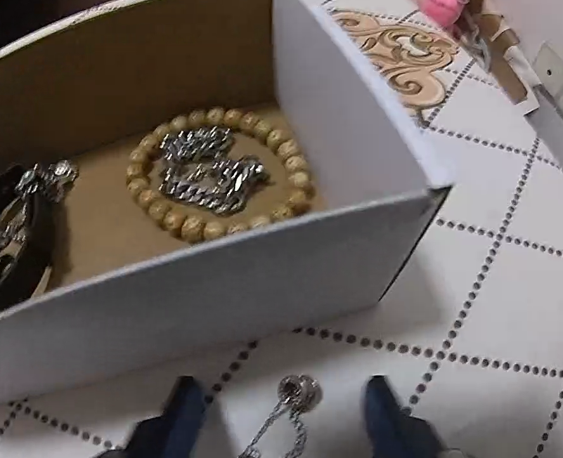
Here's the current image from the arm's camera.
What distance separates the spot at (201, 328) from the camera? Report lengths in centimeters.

10.3 centimeters

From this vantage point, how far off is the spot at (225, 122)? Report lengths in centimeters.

17.5 centimeters

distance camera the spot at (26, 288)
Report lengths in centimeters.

12.9 centimeters

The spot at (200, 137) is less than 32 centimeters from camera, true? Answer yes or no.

yes

